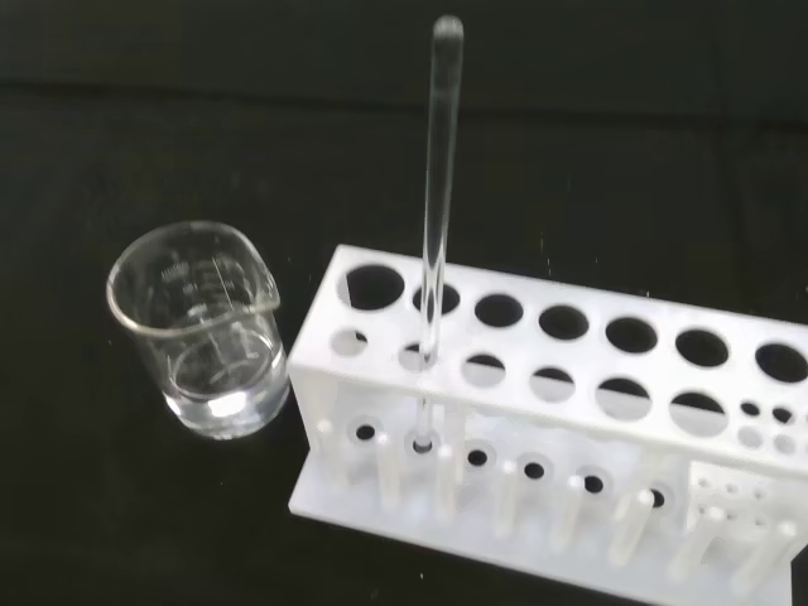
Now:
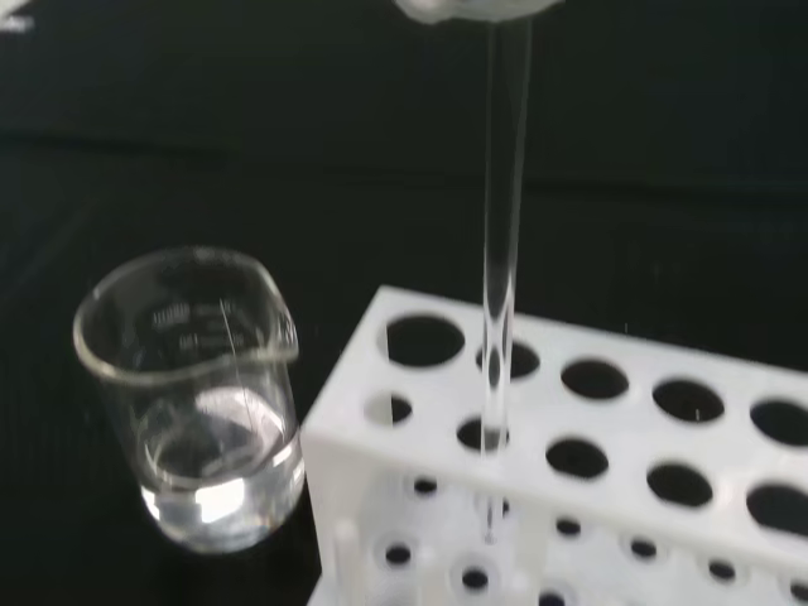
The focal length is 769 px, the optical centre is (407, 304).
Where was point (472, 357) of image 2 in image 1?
[410, 298]
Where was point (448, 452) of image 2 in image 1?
[394, 371]
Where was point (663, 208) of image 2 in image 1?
[575, 127]
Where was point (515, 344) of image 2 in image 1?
[445, 287]
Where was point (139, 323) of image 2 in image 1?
[151, 279]
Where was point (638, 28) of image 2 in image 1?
out of view
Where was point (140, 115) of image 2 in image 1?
[102, 49]
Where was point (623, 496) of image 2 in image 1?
[512, 394]
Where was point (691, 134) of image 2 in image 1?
[604, 49]
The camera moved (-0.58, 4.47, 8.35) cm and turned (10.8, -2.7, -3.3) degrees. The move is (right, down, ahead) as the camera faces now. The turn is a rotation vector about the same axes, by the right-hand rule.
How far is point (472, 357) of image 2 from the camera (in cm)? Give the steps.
Match in image 1: (410, 298)
Lens distortion: small
With the camera's turn undone = (410, 298) rotated by (-10.8, 2.7, 3.3) degrees = (443, 446)
Parallax in y = 446 - 357 = 89 px
Pixels from centre = 446 - 304 = 142 px
Depth = (focal length * move down - pixels from centre * move ahead) / parallax = (769 * 4.47 - 142 * 8.35) / 89 = (3437.43 - 1185.7) / 89 = 2251.73 / 89 = 25.3 cm
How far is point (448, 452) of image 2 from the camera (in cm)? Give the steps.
Match in image 1: (394, 371)
Lens distortion: small
With the camera's turn undone = (394, 371) rotated by (-10.8, 2.7, 3.3) degrees = (422, 521)
Parallax in y = 521 - 452 = 69 px
Pixels from centre = 521 - 304 = 217 px
Depth = (focal length * move down - pixels from centre * move ahead) / parallax = (769 * 4.47 - 217 * 8.35) / 69 = (3437.43 - 1811.95) / 69 = 1625.48 / 69 = 23.6 cm
